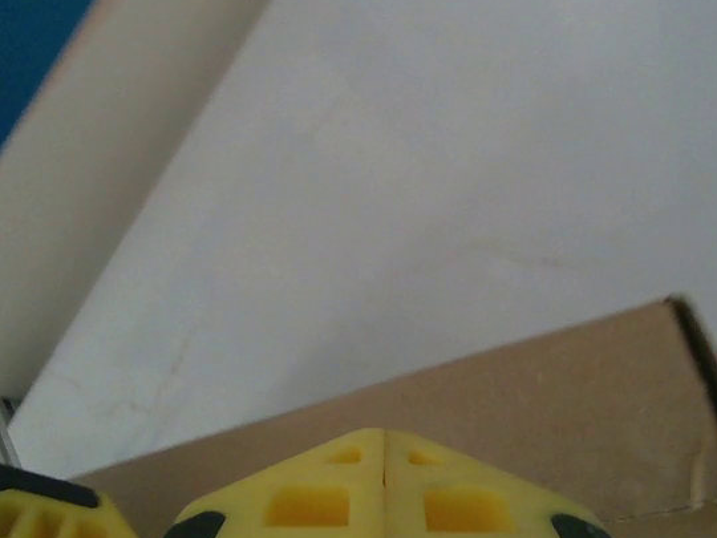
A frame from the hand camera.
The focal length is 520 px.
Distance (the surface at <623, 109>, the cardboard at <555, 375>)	25.0 cm
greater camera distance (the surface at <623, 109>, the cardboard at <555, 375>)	the surface at <623, 109>
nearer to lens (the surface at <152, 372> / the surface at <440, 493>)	the surface at <440, 493>
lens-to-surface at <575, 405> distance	13.2 cm
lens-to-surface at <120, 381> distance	51.2 cm
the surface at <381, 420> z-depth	16.3 cm
